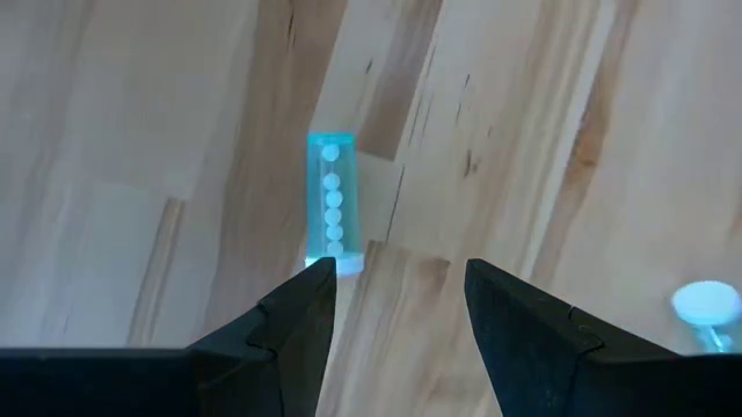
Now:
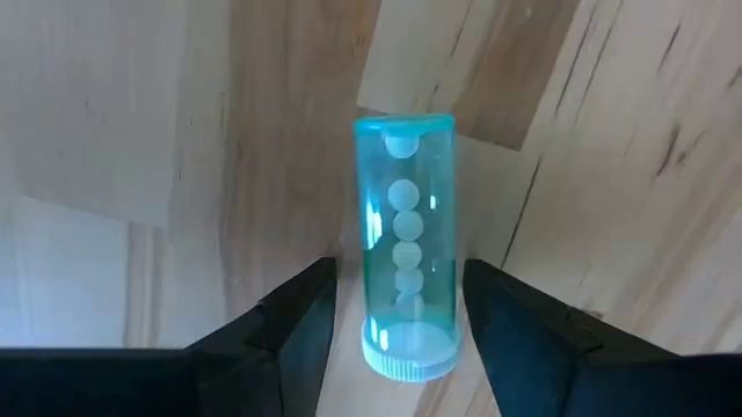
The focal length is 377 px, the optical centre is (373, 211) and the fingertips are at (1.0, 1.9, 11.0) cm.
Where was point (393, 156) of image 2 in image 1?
[325, 160]
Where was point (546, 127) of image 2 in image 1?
[405, 150]
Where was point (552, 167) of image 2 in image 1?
[410, 171]
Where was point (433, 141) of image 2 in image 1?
[345, 151]
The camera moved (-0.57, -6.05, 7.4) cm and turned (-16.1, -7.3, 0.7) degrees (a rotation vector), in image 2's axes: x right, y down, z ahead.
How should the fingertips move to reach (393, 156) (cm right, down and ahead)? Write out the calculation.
Same point in image 1: (325, 160)
Lens distortion: small
Without the rotation = (325, 160) rotated by (16.1, 7.3, -0.7) degrees = (370, 46)
Disparity in y = 46 - 156 = -110 px
Pixels from centre = 46 - 211 = -165 px
Depth = (focal length × move down - pixels from centre × move ahead) / disparity = (377 × (-6.05) - (-165) × 7.4) / (-110) = (-2280.85 - (-1221)) / (-110) = -1059.85 / (-110) = 9.6 cm
Right of the camera = (x - centre x) × depth / focal length = (393 - 373) × 9.6 / 377 = 0.5 cm
Down from the camera = (y - centre y) × depth / focal length = (156 - 211) × 9.6 / 377 = -1.4 cm
Offset = (right, down, depth) - fingertips = (0.5, -1.4, 9.6) - (1.0, 1.9, 11.0) = (-0.5, -3.3, -1.4) cm
Would closing now pinch that exact spot? no
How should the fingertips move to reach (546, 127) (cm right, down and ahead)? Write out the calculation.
Same point in image 1: (405, 150)
Lens distortion: small
Without the rotation = (405, 150) rotated by (16.1, 7.3, -0.7) degrees = (458, 29)
Disparity in y = 29 - 127 = -98 px
Pixels from centre = 29 - 211 = -182 px
Depth = (focal length × move down - pixels from centre × move ahead) / disparity = (377 × (-6.05) - (-182) × 7.4) / (-98) = (-2280.85 - (-1346.8)) / (-98) = -934.05 / (-98) = 9.5 cm
Right of the camera = (x - centre x) × depth / focal length = (546 - 373) × 9.5 / 377 = 4.4 cm
Down from the camera = (y - centre y) × depth / focal length = (127 - 211) × 9.5 / 377 = -2.1 cm
Offset = (right, down, depth) - fingertips = (4.4, -2.1, 9.5) - (1.0, 1.9, 11.0) = (3.4, -4.0, -1.5) cm
Would closing now pinch that exact spot? no
